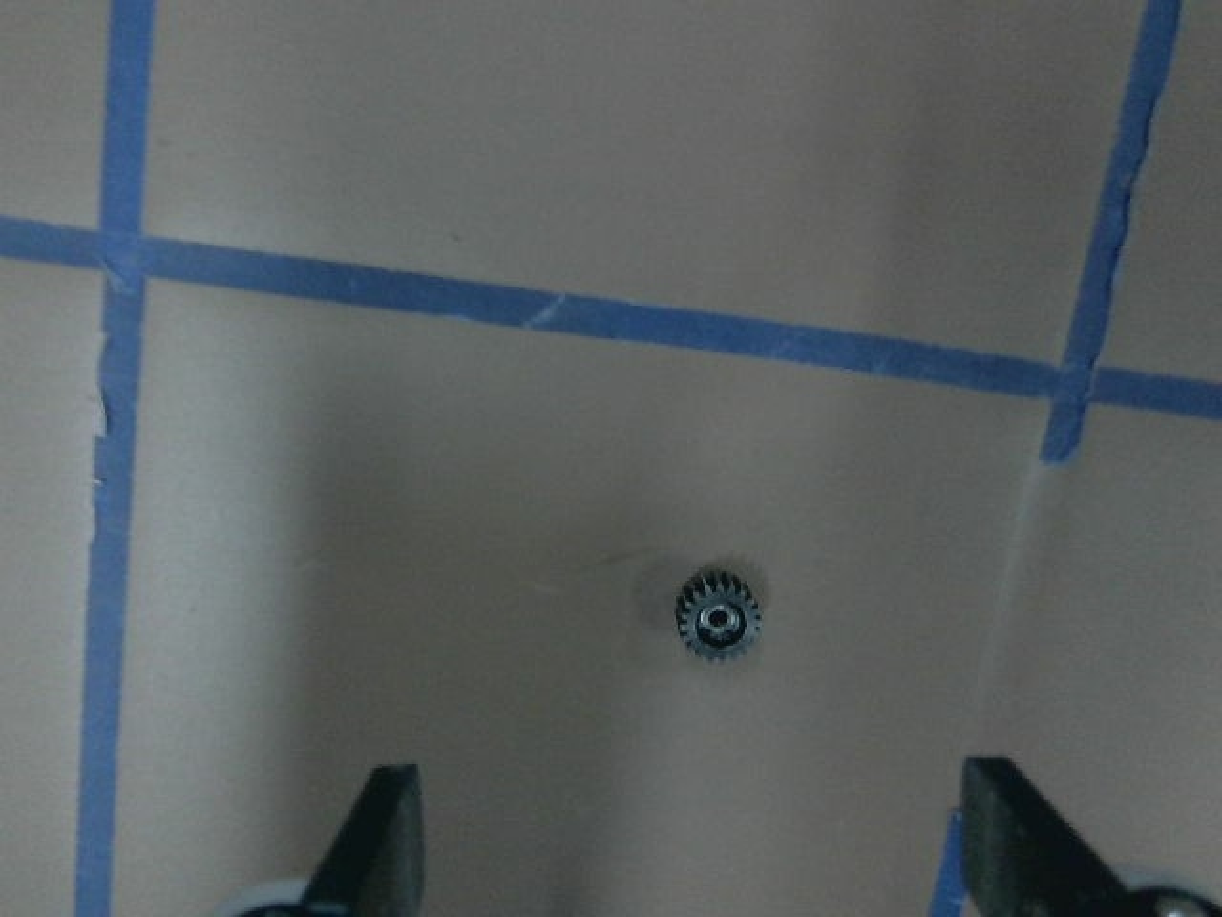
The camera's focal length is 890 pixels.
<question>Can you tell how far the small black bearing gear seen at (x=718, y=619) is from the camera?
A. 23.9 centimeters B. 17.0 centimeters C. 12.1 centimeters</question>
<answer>A</answer>
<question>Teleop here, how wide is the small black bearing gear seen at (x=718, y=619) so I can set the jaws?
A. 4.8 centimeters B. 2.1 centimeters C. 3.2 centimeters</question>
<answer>B</answer>
